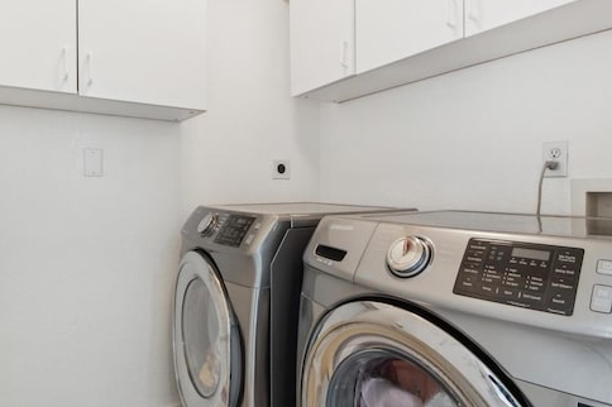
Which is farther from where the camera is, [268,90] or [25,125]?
[268,90]

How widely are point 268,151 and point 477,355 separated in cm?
159

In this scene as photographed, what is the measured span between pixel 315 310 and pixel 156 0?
1.25 meters

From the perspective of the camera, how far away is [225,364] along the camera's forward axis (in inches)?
47.8

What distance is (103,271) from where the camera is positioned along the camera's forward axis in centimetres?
164

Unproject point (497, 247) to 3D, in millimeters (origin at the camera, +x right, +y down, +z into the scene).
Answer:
(337, 77, 743)

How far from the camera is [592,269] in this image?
63 centimetres

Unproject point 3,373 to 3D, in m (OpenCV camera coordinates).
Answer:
(-1.17, 0.65, 1.43)

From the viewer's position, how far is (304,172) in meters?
2.26

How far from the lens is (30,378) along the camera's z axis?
1.49m

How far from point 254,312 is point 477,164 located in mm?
1014

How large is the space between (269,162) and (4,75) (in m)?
1.24

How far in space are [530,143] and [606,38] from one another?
36cm

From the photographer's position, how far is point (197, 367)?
153cm

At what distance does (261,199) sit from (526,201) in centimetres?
118

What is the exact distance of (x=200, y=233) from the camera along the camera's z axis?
4.78 feet

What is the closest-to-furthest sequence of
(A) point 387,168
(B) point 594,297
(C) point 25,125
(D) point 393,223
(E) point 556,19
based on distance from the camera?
(B) point 594,297 < (D) point 393,223 < (E) point 556,19 < (C) point 25,125 < (A) point 387,168

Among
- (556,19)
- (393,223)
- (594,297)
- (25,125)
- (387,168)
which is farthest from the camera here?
(387,168)

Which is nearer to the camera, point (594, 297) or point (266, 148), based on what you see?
point (594, 297)

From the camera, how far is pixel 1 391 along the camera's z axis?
1.43 metres

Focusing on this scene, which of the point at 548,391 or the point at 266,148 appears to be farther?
the point at 266,148

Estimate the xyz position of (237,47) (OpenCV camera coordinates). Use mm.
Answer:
(-359, -805, 1999)

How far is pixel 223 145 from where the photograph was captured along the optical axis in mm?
1960
